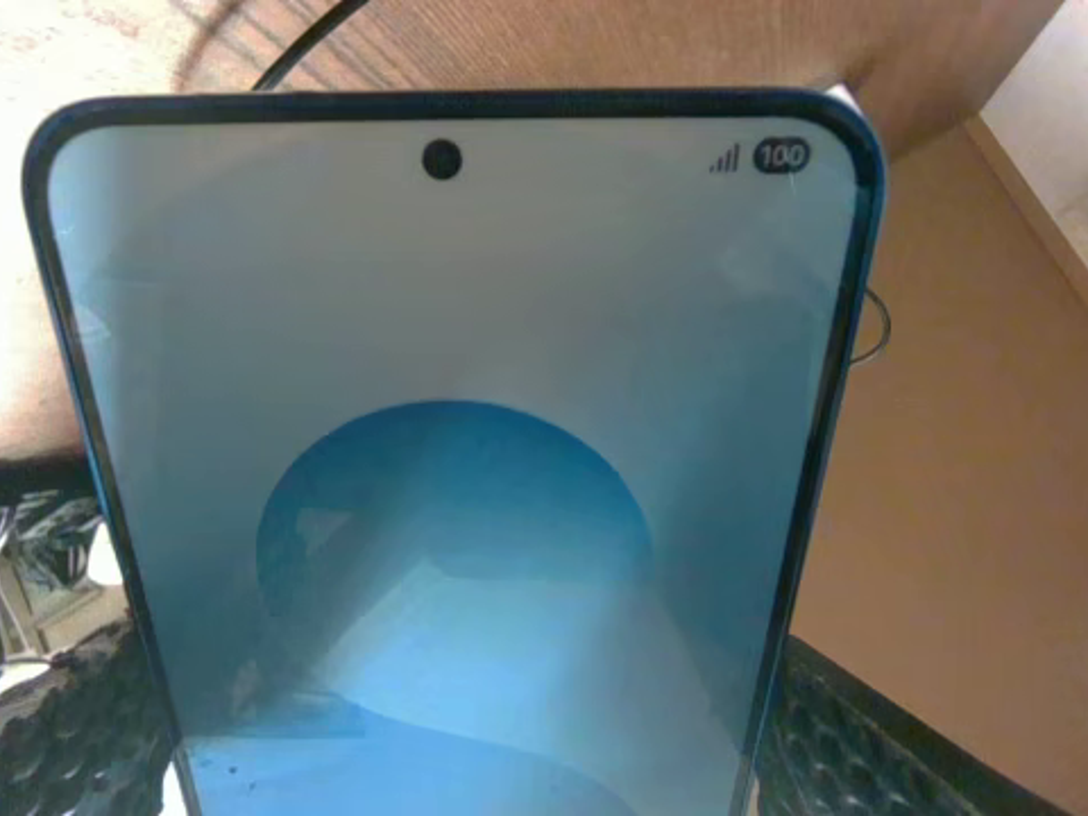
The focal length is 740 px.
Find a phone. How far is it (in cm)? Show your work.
Position in the image: (456, 318)
Edges: (89, 453), (826, 453)
Size in pixels = 826 - 89 = 737 px
Physical size: about 7.4 cm
Depth = focal length * physical size / size in pixels = 740 * 7.4 / 737 = 7.4 cm
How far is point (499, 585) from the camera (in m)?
0.081
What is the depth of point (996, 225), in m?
0.834
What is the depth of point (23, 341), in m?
0.324
